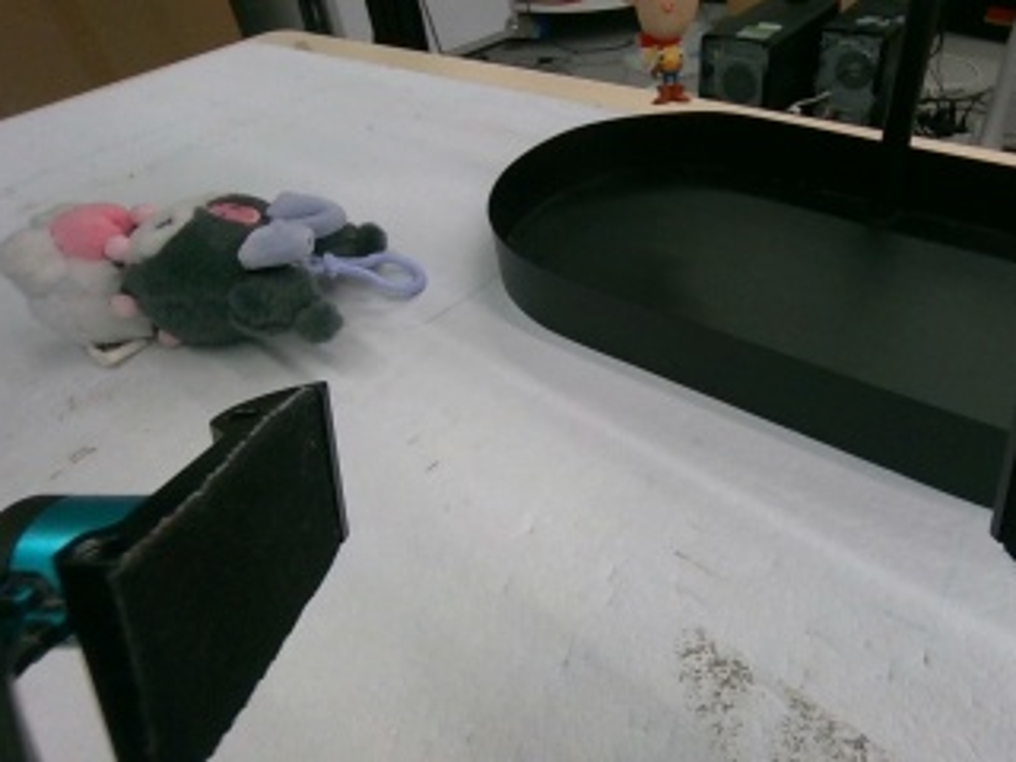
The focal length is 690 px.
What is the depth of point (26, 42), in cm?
113.5
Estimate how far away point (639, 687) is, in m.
0.165
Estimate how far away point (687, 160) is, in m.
0.352
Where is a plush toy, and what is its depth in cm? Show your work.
Pixel: (52, 261)
Endpoints: (70, 204), (74, 341)
Apparent size = √((74 − 70)² + (341 − 204)²) = 137 px
True size ≈ 5.2 cm
Depth = focal length × true size ÷ apparent size = 690 × 5.2 ÷ 137 = 26.2 cm
